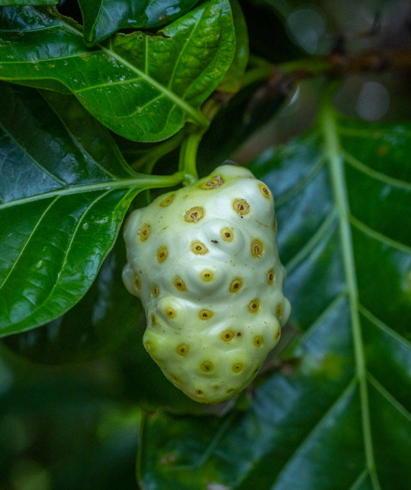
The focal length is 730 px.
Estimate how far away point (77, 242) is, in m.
0.24
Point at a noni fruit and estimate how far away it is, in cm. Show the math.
Pixel: (209, 282)
Edge pixels: (207, 178), (211, 402)
Apparent span = sqrt((211 - 207)**2 + (402 - 178)**2) = 224 px
Real span ~ 7.0 cm
Distance = focal length * real span / apparent span = 730 * 7.0 / 224 = 22.8 cm
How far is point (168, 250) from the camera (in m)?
0.23
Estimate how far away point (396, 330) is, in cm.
31.4
